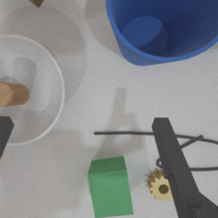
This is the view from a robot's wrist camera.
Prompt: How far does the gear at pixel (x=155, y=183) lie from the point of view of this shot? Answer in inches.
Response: Around 8in.

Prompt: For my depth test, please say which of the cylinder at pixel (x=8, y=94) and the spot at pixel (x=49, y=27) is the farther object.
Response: The farther one is the spot at pixel (x=49, y=27).

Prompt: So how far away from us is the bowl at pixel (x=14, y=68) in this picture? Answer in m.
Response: The bowl at pixel (x=14, y=68) sits about 0.21m away.

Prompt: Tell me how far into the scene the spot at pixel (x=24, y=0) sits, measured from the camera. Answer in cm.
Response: That's 21cm.

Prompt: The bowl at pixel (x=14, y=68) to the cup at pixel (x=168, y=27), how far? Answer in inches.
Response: Roughly 8in in a straight line.

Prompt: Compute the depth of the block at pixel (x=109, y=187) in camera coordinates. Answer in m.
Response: Roughly 0.19m from the viewpoint.

